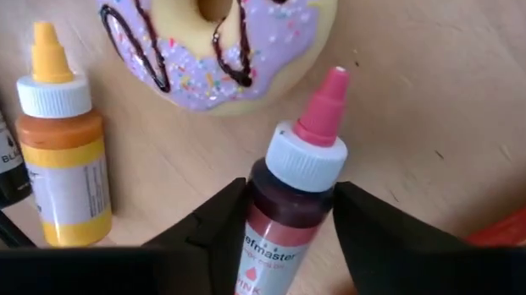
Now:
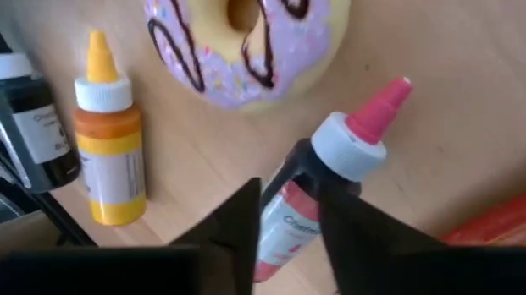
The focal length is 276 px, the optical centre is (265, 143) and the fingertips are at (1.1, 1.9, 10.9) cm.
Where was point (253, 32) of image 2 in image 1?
[226, 20]
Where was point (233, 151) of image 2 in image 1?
[208, 160]
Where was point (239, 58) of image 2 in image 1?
[209, 51]
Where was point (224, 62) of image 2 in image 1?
[193, 56]
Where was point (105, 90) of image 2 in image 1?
[55, 93]
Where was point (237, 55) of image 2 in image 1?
[207, 47]
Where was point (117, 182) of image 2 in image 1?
[75, 198]
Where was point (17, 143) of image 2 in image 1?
out of view
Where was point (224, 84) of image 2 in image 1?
[193, 83]
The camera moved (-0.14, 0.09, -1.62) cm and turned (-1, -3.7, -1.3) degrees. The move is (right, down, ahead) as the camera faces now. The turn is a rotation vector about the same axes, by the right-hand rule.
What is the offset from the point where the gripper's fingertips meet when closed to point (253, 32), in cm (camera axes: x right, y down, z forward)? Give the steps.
In image 1: (226, 20)
Lens distortion: small
With the camera's turn undone = (226, 20) rotated by (1, 3.7, 1.3) degrees = (247, 14)
Parallax in y = 14 - 32 = -18 px
Pixels from centre = 14 - 143 = -129 px
Depth = (focal length × move down - pixels from centre × move ahead) / parallax = (276 × 0.09 - (-129) × (-1.62)) / (-18) = (24.84 - 208.98) / (-18) = -184.14 / (-18) = 10.2 cm
Right of the camera = (x - centre x) × depth / focal length = (253 - 265) × 10.2 / 276 = -0.4 cm
Down from the camera = (y - centre y) × depth / focal length = (32 - 143) × 10.2 / 276 = -4.1 cm
Offset = (right, down, depth) - fingertips = (-0.4, -4.1, 10.2) - (1.1, 1.9, 10.9) = (-1.5, -6.0, -0.7) cm
Would the fingertips close on that exact spot? no
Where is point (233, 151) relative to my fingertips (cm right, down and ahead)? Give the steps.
In image 1: (208, 160)
Lens distortion: small
With the camera's turn undone = (208, 160) rotated by (1, 3.7, 1.3) degrees = (226, 154)
Parallax in x = 226 - 233 = -7 px, too small to triangulate
Estimated depth ≈ 15.8 cm
Right of the camera = (x - centre x) × depth / focal length = (233 - 265) × 15.8 / 276 = -1.8 cm
Down from the camera = (y - centre y) × depth / focal length = (151 - 143) × 15.8 / 276 = 0.5 cm
Offset = (right, down, depth) - fingertips = (-1.8, 0.5, 15.8) - (1.1, 1.9, 10.9) = (-2.9, -1.4, 4.9) cm
Would the fingertips close on that exact spot? no
